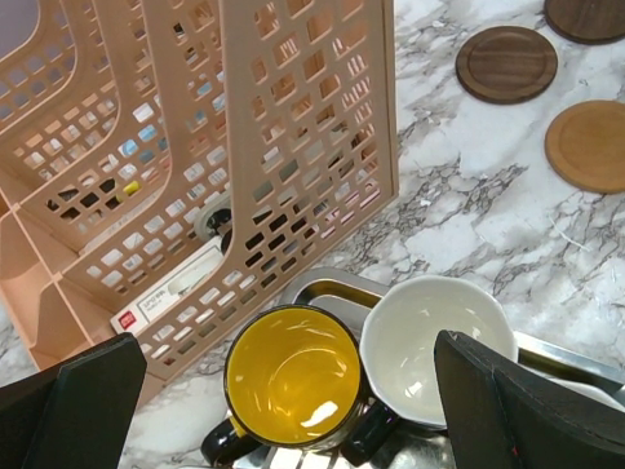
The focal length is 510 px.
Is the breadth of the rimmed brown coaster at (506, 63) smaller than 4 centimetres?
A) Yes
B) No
B)
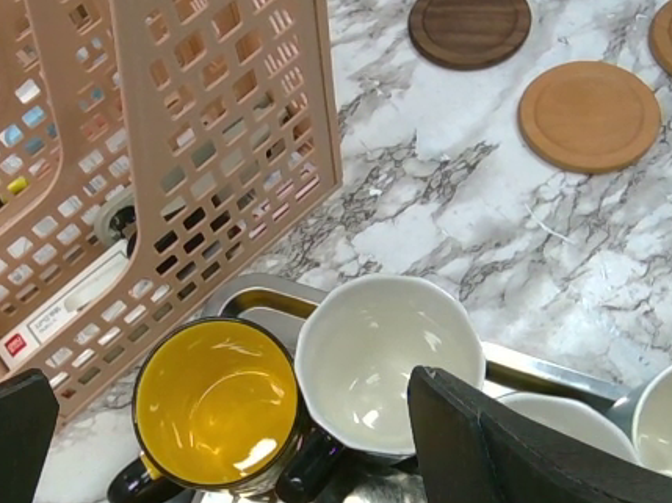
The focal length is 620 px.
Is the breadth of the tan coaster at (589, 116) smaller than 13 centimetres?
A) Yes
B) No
A)
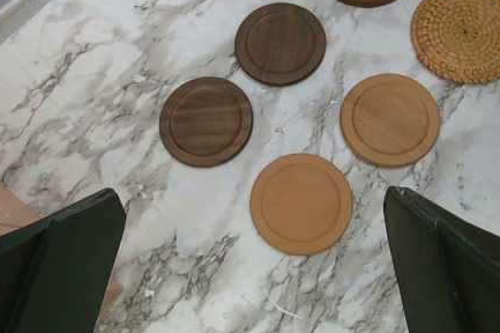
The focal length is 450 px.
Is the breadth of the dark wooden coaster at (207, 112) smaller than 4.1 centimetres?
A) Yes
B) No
B)
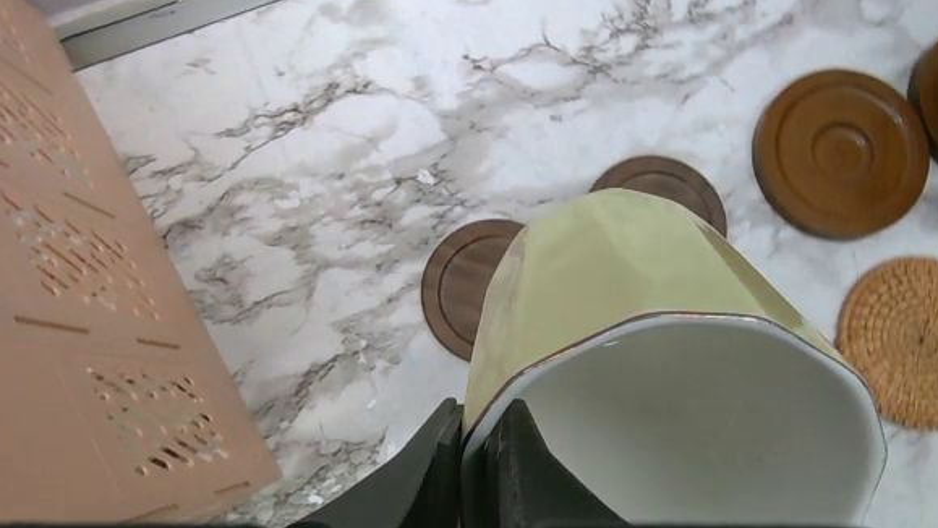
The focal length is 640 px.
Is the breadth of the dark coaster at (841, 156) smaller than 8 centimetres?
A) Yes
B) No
B)
